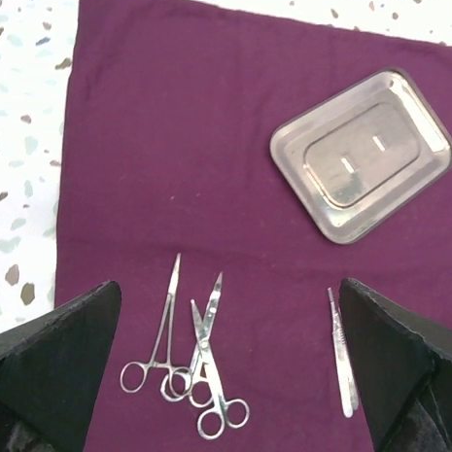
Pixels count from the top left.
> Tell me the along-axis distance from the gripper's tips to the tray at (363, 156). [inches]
12.1
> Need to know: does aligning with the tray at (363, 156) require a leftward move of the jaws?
No
